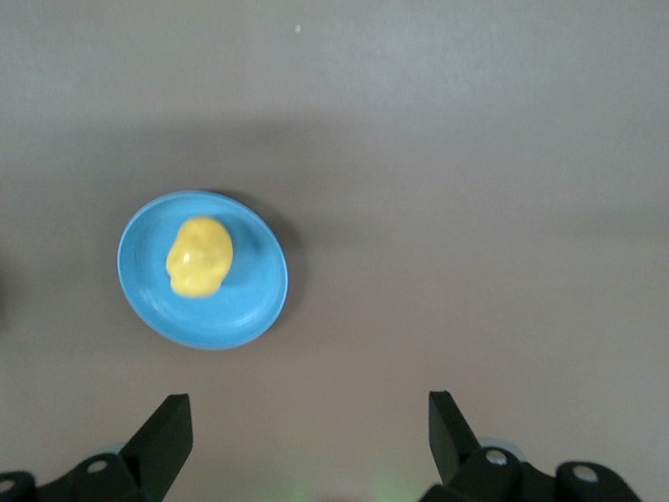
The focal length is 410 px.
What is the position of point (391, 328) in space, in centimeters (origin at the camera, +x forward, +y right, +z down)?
(52.2, 7.0, 9.8)

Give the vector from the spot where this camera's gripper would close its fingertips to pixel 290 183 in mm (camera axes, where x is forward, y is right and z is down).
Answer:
(292, -42, -138)

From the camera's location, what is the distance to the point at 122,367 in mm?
553

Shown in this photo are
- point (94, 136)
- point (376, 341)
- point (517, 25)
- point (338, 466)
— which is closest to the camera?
point (517, 25)

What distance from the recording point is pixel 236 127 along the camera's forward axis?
0.43 metres

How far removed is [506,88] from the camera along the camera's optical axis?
416 mm

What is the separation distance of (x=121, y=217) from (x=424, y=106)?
14.45 inches

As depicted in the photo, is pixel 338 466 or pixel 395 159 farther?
pixel 338 466

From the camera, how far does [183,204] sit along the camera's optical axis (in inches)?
17.92

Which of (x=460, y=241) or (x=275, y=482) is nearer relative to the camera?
(x=460, y=241)

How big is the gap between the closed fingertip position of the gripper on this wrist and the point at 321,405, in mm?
435

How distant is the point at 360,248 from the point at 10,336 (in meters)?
0.48

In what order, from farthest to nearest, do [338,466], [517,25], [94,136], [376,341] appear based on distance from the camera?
[338,466] > [376,341] > [94,136] > [517,25]

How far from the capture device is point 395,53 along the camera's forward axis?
406 mm

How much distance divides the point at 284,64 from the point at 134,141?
186 mm

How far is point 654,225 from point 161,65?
576mm

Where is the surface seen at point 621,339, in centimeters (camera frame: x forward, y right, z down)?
(52.3, 37.1, 11.3)

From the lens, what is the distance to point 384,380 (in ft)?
1.81

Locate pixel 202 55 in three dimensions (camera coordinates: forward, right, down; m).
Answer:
(0.410, -0.138, -0.201)

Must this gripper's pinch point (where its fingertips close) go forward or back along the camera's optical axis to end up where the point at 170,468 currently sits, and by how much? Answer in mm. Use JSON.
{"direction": "back", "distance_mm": 33}

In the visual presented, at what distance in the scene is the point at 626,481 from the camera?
2.015 ft

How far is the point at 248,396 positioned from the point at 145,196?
0.30 metres

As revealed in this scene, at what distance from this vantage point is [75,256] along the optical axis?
0.49 m

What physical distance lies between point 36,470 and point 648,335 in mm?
909

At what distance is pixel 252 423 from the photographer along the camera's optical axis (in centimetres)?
58.4

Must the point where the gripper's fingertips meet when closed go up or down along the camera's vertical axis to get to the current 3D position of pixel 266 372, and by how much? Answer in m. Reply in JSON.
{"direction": "down", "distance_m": 0.104}

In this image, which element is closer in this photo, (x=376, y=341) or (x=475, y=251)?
(x=475, y=251)
